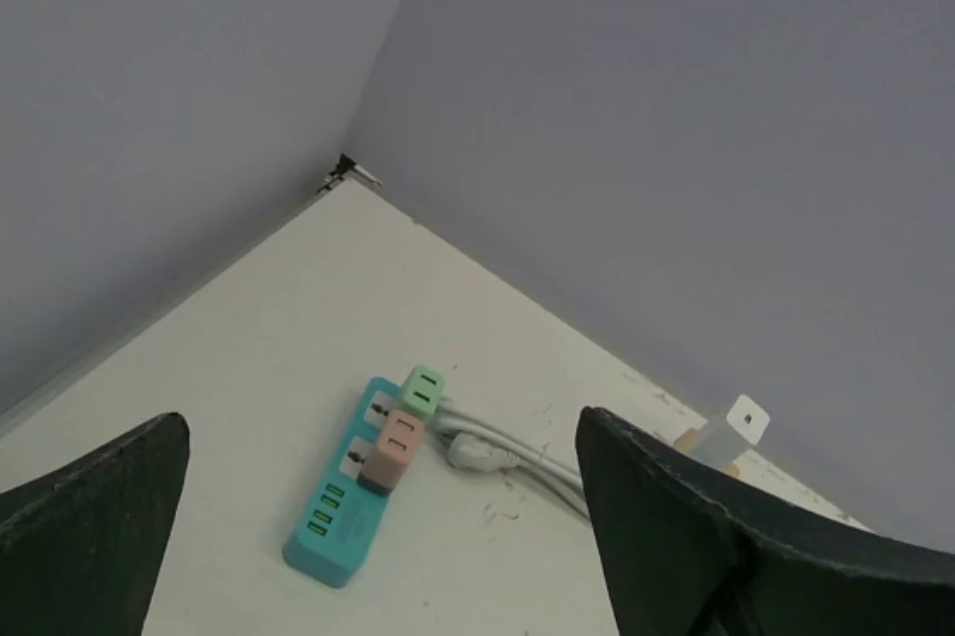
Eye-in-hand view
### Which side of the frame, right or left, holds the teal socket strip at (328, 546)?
left

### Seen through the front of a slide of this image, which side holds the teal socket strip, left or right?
left

